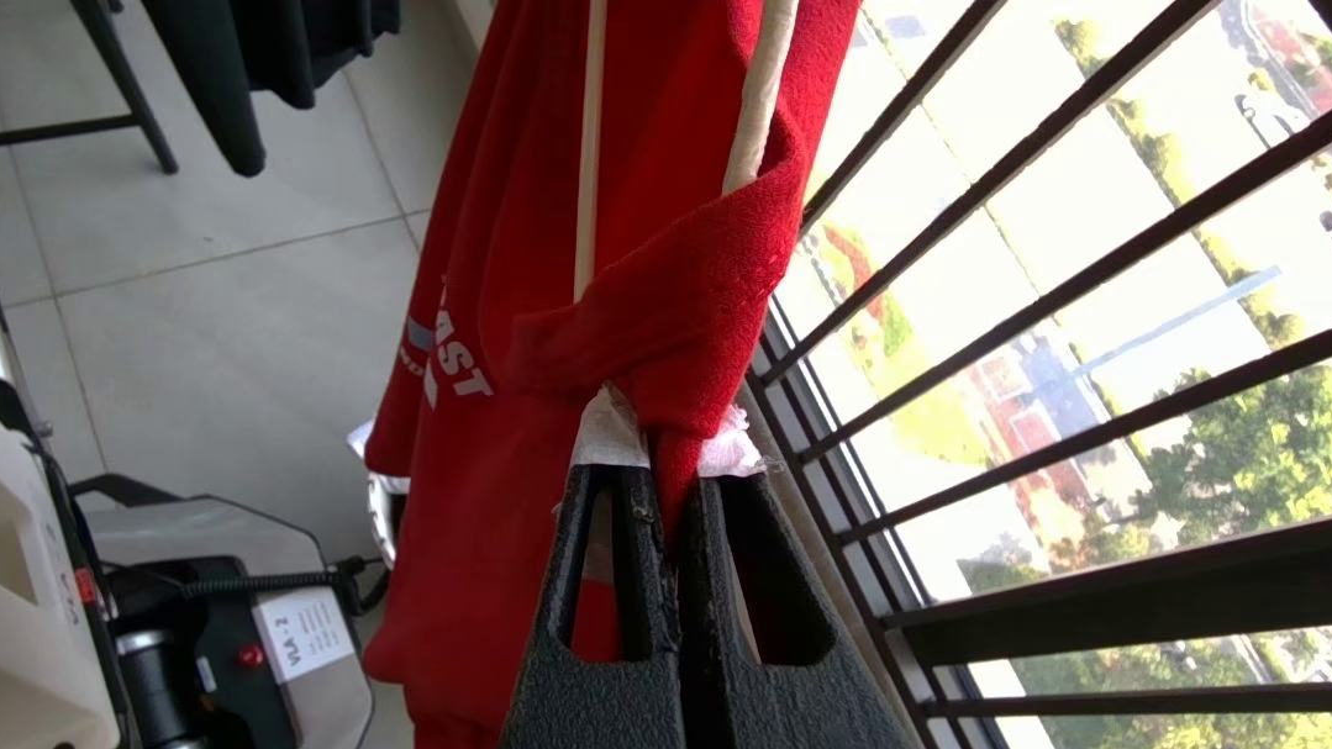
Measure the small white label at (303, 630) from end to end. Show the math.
True size ~ 9.3 cm
Edge pixels: (265, 645), (341, 616)
Size in the image = sqrt((341 - 265)**2 + (645 - 616)**2) = 81 px
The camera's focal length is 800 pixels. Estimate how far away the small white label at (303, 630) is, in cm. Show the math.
Depth = focal length * true size / size in the image = 800 * 9.3 / 81 = 91.9 cm
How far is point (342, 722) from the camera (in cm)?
93.7
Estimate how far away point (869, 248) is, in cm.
93.3
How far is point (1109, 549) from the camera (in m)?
0.798
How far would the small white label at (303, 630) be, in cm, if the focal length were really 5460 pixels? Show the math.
Depth = focal length * true size / size in the image = 5460 * 9.3 / 81 = 626.9 cm
